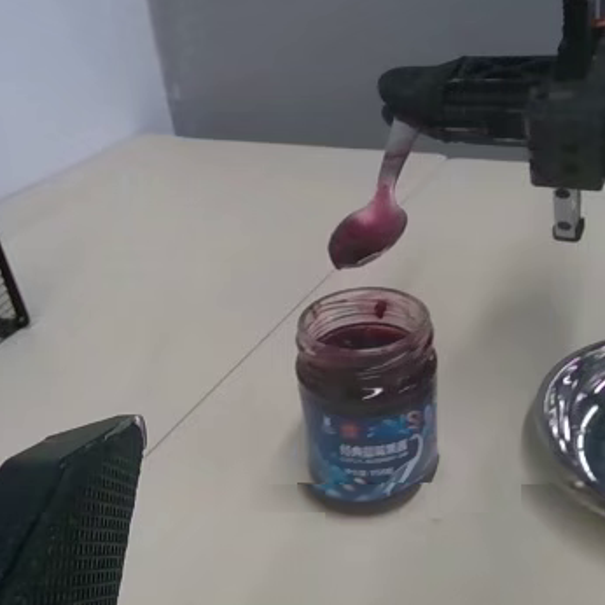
(1) Scanning the photo bottom row first and moving up, which gets encountered earlier, the jam jar at pixel x=366, y=368 or the spoon at pixel x=373, y=228?
Solution: The jam jar.
(2) If you slide a sheet of paper up over the printed photo from its bottom edge, which of the jam jar at pixel x=366, y=368 or the spoon at pixel x=373, y=228 gets hidden first?
Solution: The jam jar.
